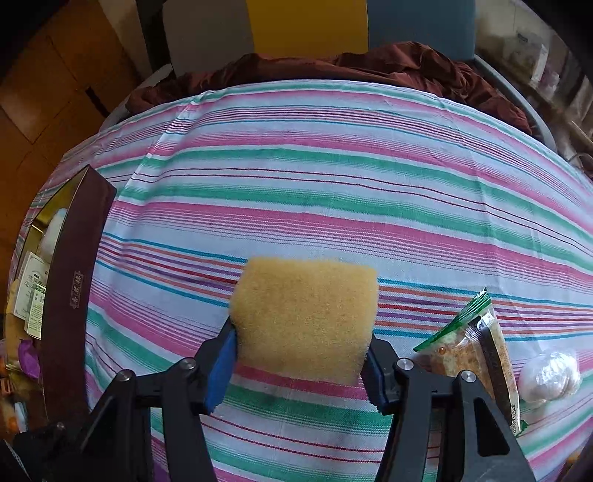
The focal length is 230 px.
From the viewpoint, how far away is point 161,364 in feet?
0.400

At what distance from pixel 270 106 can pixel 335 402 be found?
27.4 cm

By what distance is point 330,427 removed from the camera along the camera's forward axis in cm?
9.9

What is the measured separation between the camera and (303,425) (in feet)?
0.334

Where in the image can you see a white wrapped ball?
[549,375]

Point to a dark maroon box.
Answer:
[70, 297]

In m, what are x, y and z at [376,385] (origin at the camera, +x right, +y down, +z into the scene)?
(0.030, 0.047, 0.071)

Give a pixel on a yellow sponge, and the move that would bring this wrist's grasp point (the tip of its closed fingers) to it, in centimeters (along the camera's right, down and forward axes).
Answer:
[304, 312], offset (0.3, -1.5, -3.8)

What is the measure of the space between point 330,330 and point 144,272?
0.147 m

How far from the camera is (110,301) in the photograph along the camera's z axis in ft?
0.486

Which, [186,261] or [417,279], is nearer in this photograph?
[417,279]

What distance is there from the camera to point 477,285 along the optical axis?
11.7 cm

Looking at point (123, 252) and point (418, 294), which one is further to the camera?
point (123, 252)

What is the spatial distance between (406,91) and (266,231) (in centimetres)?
26.1

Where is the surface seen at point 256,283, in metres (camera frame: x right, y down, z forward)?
(-0.018, 0.011, 0.102)

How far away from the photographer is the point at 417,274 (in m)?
0.126

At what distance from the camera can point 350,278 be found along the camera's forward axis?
100mm

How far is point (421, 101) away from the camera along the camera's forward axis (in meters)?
0.193

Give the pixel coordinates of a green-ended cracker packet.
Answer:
[478,352]

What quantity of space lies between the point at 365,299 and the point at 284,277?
0.037 m
